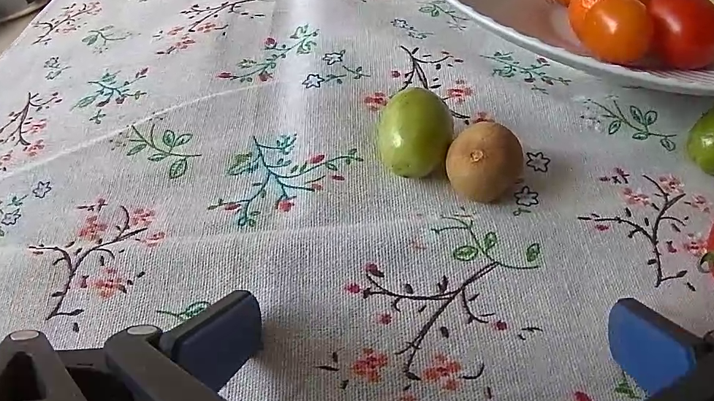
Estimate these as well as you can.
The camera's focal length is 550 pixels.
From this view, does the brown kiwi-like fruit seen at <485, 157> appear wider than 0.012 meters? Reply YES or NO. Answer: YES
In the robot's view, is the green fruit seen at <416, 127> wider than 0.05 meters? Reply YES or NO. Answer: NO
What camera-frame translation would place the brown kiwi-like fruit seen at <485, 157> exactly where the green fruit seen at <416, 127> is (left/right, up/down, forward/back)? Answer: left 0.023 meters, up 0.010 meters and forward 0.008 meters
